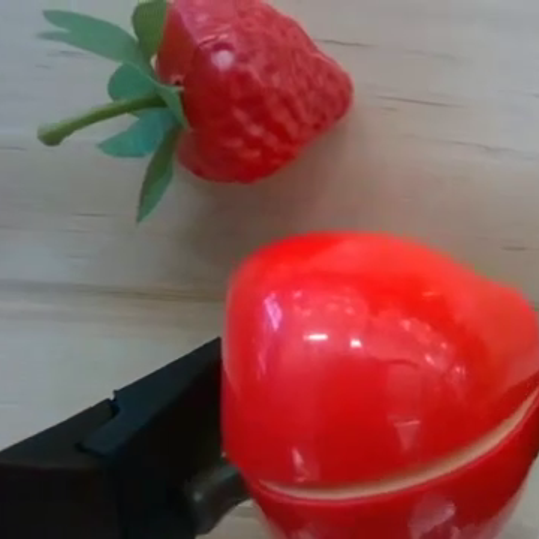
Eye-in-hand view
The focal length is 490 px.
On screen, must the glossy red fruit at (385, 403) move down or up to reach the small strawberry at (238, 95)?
Up.
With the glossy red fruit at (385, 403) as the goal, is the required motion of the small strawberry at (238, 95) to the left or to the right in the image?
Right.
